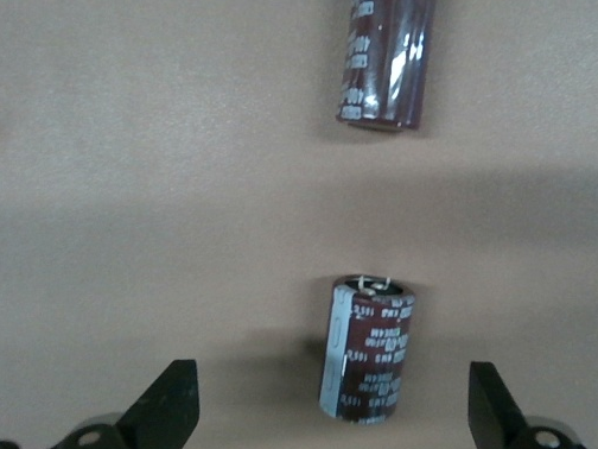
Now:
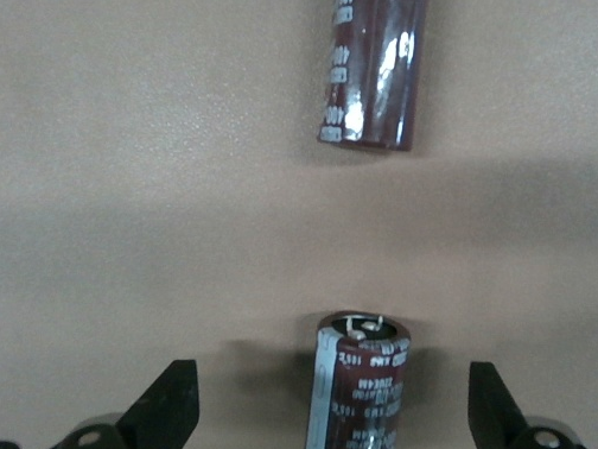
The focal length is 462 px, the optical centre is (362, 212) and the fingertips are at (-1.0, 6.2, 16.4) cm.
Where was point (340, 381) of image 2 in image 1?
[355, 331]
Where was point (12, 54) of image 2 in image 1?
[52, 34]
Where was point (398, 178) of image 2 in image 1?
[404, 156]
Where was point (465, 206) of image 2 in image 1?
[463, 182]
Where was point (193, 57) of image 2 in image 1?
[222, 43]
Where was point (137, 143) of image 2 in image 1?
[167, 119]
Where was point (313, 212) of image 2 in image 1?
[328, 184]
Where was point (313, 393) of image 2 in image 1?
[329, 344]
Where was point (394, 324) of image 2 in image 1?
[400, 286]
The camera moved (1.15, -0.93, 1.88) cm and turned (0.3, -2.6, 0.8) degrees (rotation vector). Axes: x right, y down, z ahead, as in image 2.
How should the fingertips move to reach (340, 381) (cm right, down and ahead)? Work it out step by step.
In image 1: (355, 331)
Lens distortion: small
Without the rotation = (355, 331) rotated by (-0.3, 2.6, -0.8) degrees = (378, 334)
Shift in y = 334 − 381 = -47 px
Pixels from centre = 334 − 212 = 122 px
Depth = (focal length × move down − pixels from centre × move ahead) / shift = (462 × (-0.93) − 122 × 1.88) / (-47) = (-429.66 − 229.36) / (-47) = -659.02 / (-47) = 14.0 cm
Right of the camera = (x − centre x) × depth / focal length = (340 − 362) × 14.0 / 462 = -0.7 cm
Down from the camera = (y − centre y) × depth / focal length = (381 − 212) × 14.0 / 462 = 5.1 cm
Offset = (right, down, depth) − fingertips = (-0.7, 5.1, 14.0) − (-1.0, 6.2, 16.4) = (0.3, -1.1, -2.4) cm
Would closing now pinch that exact spot? maybe
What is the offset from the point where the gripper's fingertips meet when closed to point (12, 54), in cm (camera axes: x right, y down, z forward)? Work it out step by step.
In image 1: (52, 34)
Lens distortion: small
Without the rotation = (52, 34) rotated by (-0.3, 2.6, -0.8) degrees = (80, 46)
Shift in x = 80 − 12 = 68 px
Pixels from centre = 80 − 362 = -282 px
Depth = (focal length × move right − pixels from centre × move ahead) / shift = (462 × 1.15 − (-282) × 1.88) / 68 = (531.3 − (-530.16)) / 68 = 1061.46 / 68 = 15.6 cm
Right of the camera ≈ -12.0 cm
Down from the camera ≈ -5.4 cm
Offset = (right, down, depth) − fingertips = (-12.0, -5.4, 15.6) − (-1.0, 6.2, 16.4) = (-11.0, -11.6, -0.8) cm
Would closing now pinch that exact spot? no
